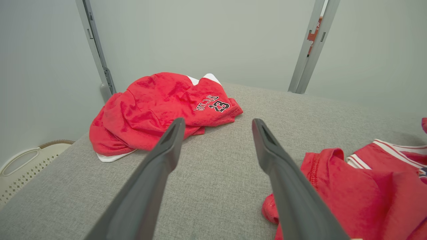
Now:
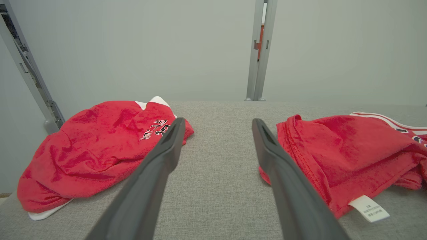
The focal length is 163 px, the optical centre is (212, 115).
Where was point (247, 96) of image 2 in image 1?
[290, 90]
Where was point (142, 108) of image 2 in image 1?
[194, 84]
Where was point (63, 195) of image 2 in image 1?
[129, 145]
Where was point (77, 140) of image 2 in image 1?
[140, 101]
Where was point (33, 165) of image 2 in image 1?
[105, 115]
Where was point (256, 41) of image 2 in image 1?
[311, 32]
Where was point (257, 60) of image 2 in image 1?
[307, 55]
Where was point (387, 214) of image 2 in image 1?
out of view
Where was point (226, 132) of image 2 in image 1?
[274, 118]
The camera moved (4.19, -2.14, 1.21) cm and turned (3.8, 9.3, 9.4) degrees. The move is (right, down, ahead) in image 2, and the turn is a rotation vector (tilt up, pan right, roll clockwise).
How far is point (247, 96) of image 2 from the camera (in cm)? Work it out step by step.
Match in image 1: (290, 90)
Lens distortion: small
Without the rotation = (290, 90) rotated by (-3.8, -9.3, -9.4) degrees = (255, 93)
Disparity in x = 255 - 247 = 8 px, too small to triangulate
Depth by eye ≈ 77.4 cm
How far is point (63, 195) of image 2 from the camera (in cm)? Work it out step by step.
Match in image 1: (129, 145)
Lens distortion: too large to triangulate
Depth by eye ≈ 19.0 cm
